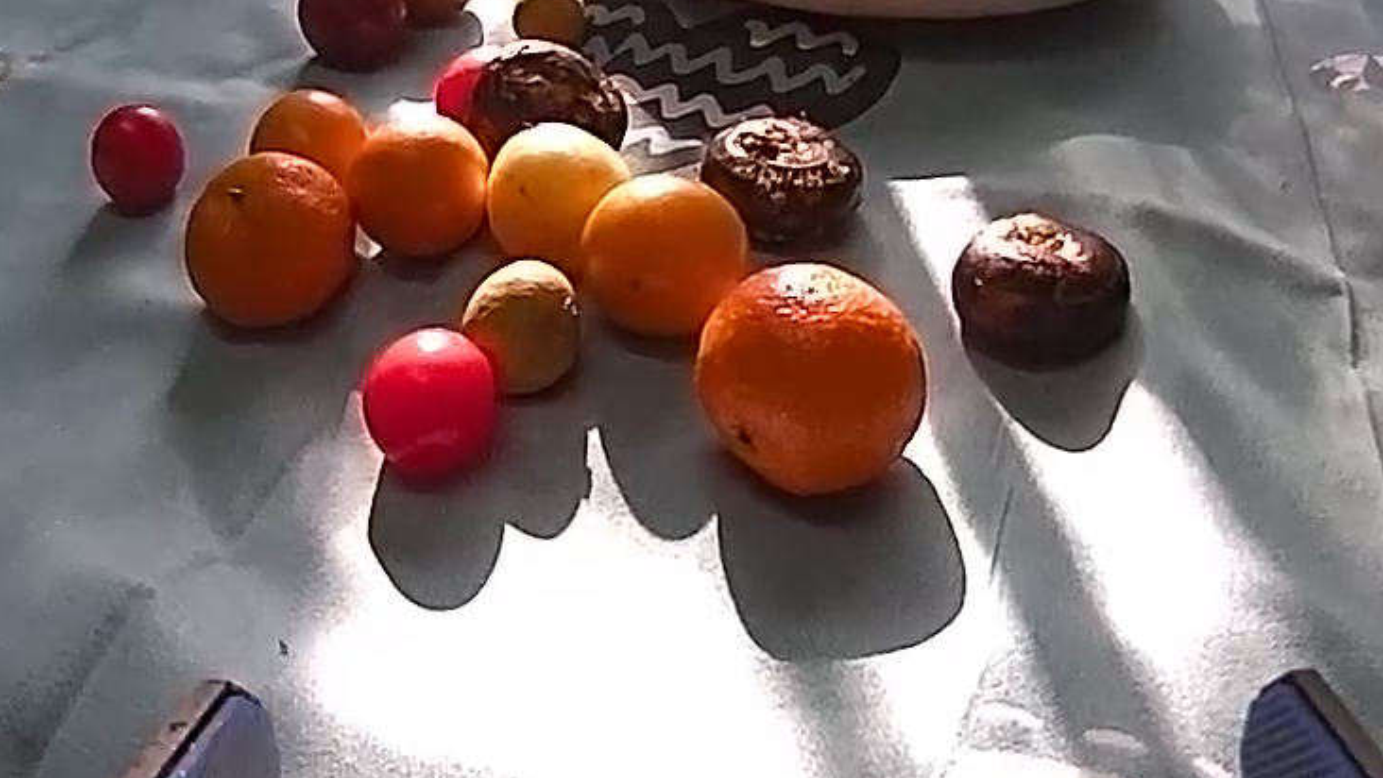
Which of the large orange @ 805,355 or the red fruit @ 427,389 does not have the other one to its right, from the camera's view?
the large orange
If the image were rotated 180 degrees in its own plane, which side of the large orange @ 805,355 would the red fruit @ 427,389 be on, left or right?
right
